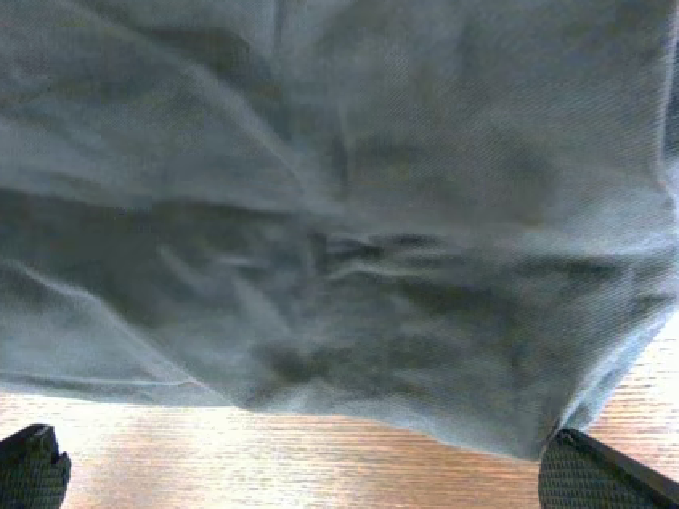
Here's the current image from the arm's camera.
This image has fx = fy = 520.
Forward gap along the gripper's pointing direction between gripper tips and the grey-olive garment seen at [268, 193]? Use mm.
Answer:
73 millimeters.
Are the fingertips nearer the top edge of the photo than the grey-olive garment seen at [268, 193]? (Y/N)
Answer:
N.
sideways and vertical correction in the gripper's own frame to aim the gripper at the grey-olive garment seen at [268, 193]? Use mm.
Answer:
Left 10 millimeters and up 27 millimeters.
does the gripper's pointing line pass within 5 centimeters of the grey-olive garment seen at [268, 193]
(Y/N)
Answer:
Y.
